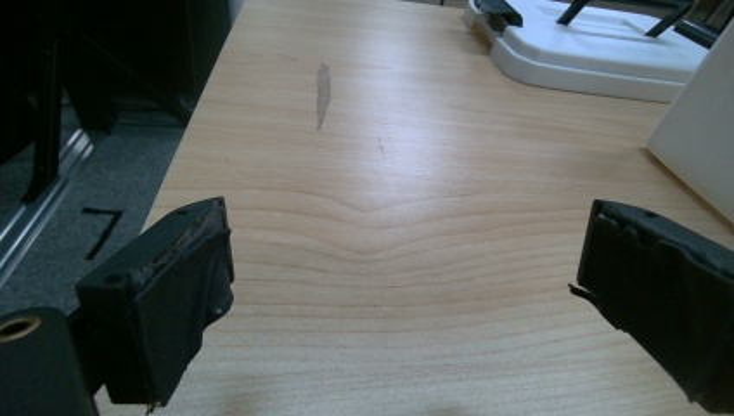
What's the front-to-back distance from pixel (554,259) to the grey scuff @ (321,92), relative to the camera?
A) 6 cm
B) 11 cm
B
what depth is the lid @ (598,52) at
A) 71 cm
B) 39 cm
B
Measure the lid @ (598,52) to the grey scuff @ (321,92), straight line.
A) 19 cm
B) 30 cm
B
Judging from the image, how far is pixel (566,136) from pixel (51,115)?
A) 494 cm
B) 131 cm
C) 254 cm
B
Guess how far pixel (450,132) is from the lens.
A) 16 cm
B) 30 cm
B
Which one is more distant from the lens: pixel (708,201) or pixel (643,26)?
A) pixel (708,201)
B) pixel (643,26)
B
